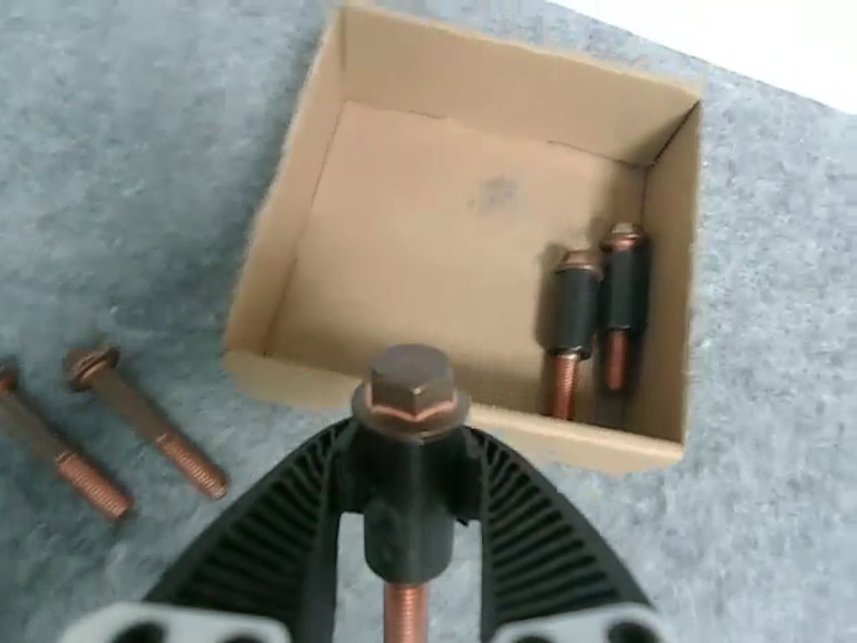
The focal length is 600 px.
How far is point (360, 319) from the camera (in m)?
0.249
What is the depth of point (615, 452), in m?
0.203
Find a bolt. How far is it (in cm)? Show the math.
Pixel: (90, 369)
Opposite edges: (71, 350), (222, 470)
Size in the image = sqrt((222 - 71)^2 + (470 - 350)^2) = 193 px
Real size ≈ 7.0 cm
Distance from the camera = focal length * real size / size in the image = 600 * 7.0 / 193 = 21.8 cm
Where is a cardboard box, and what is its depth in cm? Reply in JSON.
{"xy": [450, 154], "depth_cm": 28.2}
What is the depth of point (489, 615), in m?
0.081
